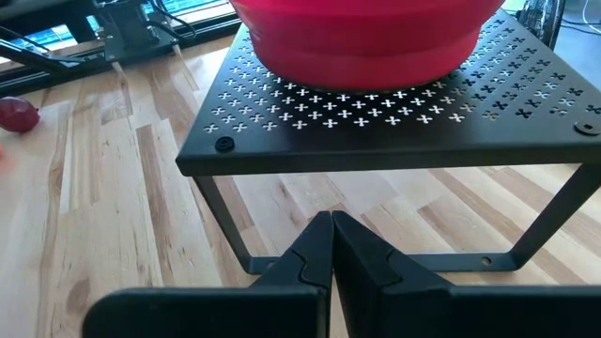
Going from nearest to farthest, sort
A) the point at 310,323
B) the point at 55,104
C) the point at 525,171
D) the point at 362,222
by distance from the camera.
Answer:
the point at 310,323 < the point at 362,222 < the point at 525,171 < the point at 55,104

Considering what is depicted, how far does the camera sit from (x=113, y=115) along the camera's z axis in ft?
1.436

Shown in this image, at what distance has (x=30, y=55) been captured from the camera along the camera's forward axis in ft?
1.578

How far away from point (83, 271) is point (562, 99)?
1.201ft

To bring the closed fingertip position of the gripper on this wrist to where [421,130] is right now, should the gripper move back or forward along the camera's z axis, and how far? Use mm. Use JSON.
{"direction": "forward", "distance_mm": 39}

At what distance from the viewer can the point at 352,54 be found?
13.9 centimetres

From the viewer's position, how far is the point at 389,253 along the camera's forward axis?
7.2 cm

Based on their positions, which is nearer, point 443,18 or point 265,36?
point 443,18

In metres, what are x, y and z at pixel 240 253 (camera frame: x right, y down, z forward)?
(-0.051, 0.065, 0.231)

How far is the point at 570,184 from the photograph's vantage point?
0.561ft

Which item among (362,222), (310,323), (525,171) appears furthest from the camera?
(525,171)

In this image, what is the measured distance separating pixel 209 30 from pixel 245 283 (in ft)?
1.717

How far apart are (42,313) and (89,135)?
0.806ft

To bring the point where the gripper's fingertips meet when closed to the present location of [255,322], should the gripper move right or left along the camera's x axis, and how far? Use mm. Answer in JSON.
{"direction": "left", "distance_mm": 17}

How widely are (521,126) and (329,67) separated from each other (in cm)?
9.6

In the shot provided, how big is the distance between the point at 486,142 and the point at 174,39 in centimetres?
57.4

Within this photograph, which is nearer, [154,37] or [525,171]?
[525,171]

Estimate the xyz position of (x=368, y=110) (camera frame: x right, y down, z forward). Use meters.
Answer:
(0.033, -0.031, 0.163)

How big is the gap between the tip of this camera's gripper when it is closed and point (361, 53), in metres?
0.078

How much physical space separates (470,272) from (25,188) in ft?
1.527

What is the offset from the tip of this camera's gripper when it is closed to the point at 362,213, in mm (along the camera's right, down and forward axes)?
(41, 23, 171)

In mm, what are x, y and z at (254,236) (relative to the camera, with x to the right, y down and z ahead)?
(-47, 61, 273)

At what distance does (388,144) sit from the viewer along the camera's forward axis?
0.144m

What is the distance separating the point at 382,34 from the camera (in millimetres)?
126

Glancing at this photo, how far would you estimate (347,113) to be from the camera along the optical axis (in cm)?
16.3

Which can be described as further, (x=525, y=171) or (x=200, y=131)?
(x=525, y=171)

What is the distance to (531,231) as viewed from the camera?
206 millimetres
